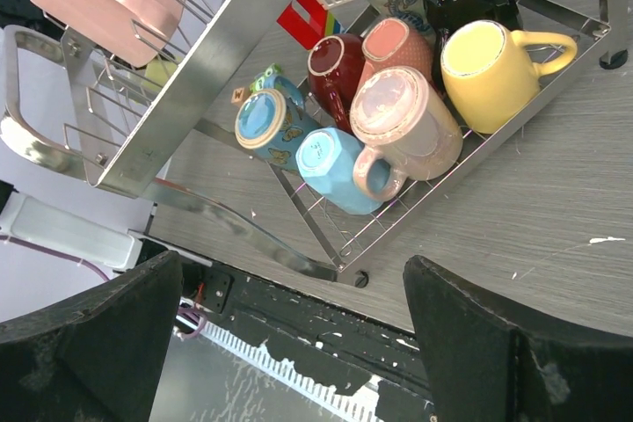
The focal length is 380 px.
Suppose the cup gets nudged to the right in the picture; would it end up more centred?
no
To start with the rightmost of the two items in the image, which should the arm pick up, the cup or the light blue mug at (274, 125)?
the cup
